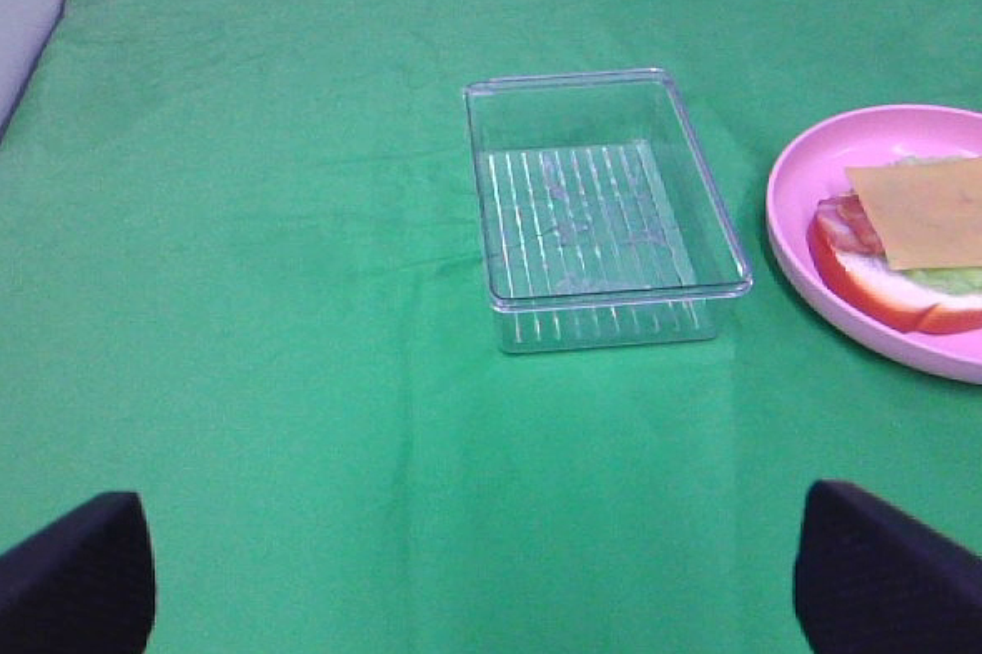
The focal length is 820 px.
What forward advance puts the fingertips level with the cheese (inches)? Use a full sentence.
In the gripper's forward direction, the gap from the tips to the cheese measures 14.0in.
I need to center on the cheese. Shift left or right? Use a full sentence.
To line up with the cheese, the gripper must shift right.
